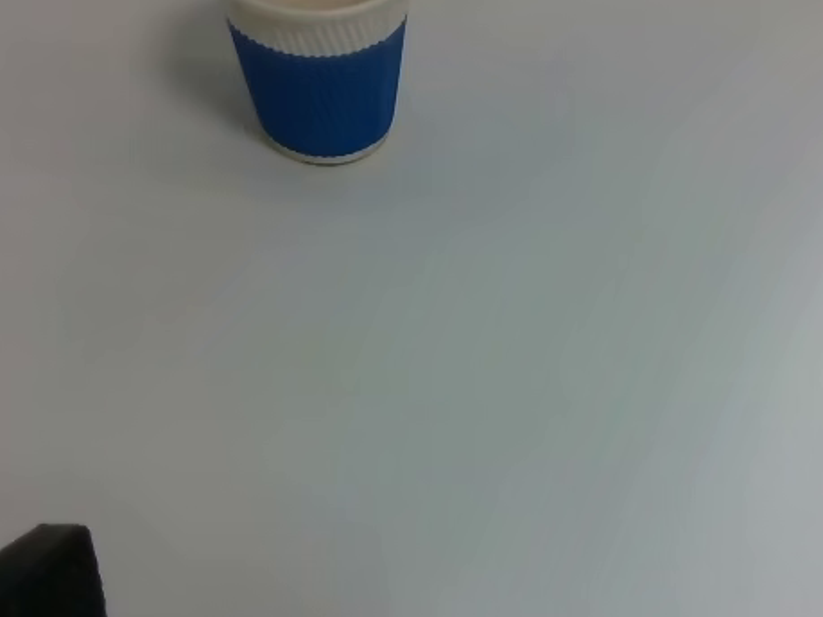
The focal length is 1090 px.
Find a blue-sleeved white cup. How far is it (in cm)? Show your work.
Pixel: (318, 36)
Endpoints: (232, 37), (402, 37)
Size in pixels = 402 - 232 = 170 px
Physical size ≈ 5.1 cm
Depth = focal length × physical size / size in pixels = 1090 × 5.1 / 170 = 32.7 cm
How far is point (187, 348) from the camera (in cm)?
32.2
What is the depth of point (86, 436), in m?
0.301
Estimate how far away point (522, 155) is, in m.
0.389
